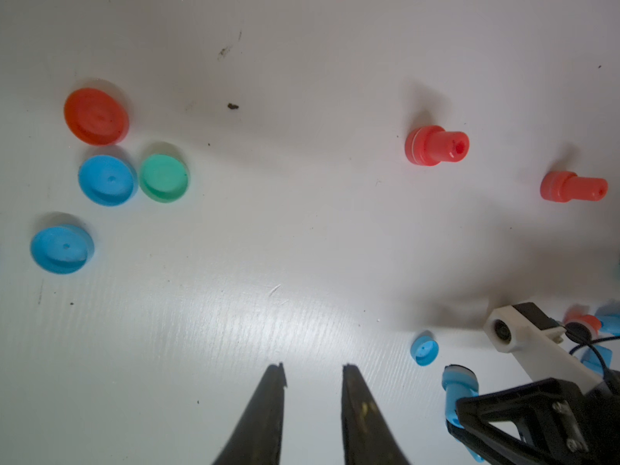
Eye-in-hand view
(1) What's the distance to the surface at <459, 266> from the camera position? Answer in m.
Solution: I'd say 0.237 metres.
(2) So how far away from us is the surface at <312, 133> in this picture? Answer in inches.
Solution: I'd say 6.8 inches.
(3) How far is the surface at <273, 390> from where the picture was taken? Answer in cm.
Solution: That's 8.0 centimetres.
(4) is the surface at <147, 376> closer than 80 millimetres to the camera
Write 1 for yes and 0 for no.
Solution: 0
